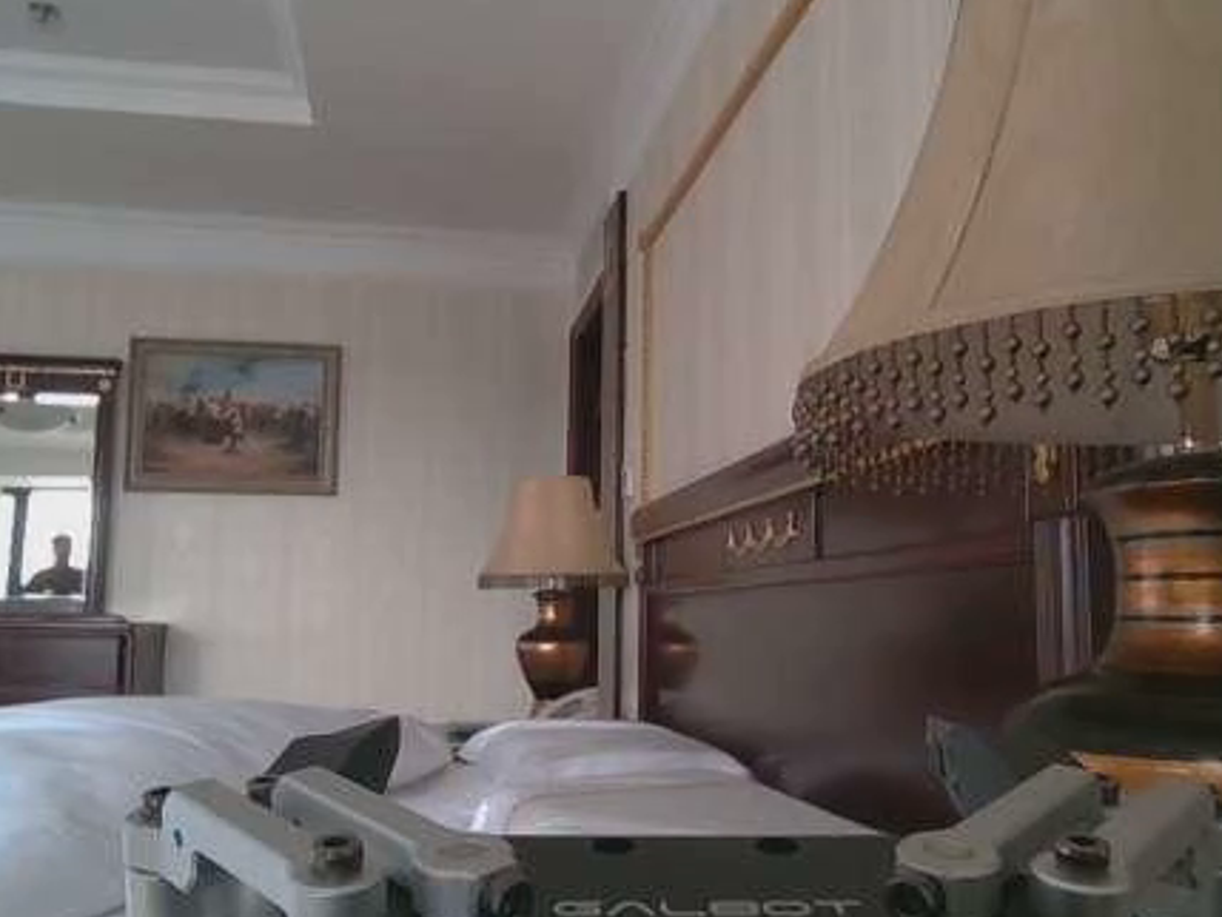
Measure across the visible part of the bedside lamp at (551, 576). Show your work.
Actual span ≈ 55.9 cm
Opposite edges: (516, 489), (589, 669)
Span in the image = √((589 - 516)² + (669 - 489)²) = 194 px
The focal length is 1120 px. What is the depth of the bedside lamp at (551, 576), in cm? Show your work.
Distance = focal length × actual span / span in the image = 1120 × 55.9 / 194 = 322.7 cm
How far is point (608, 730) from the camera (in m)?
2.26
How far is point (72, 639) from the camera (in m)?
3.77
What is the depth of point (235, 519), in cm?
436.9
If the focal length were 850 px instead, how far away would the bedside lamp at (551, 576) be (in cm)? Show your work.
Distance = focal length × actual span / span in the image = 850 × 55.9 / 194 = 244.9 cm
